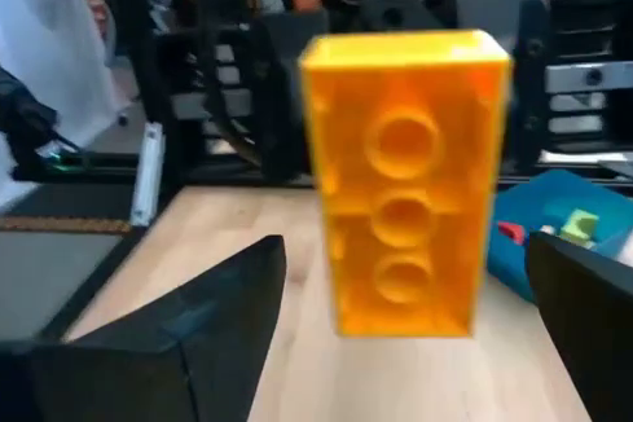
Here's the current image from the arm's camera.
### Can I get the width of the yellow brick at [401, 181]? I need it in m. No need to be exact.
Approx. 0.03 m

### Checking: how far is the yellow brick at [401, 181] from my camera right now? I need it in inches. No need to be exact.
Approx. 3 in

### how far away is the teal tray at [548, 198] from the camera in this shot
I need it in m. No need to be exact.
Approx. 0.60 m

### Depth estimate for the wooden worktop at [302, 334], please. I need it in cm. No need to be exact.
Approx. 43 cm

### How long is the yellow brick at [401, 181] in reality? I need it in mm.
Approx. 63 mm

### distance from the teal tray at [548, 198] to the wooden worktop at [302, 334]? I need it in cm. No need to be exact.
Approx. 39 cm

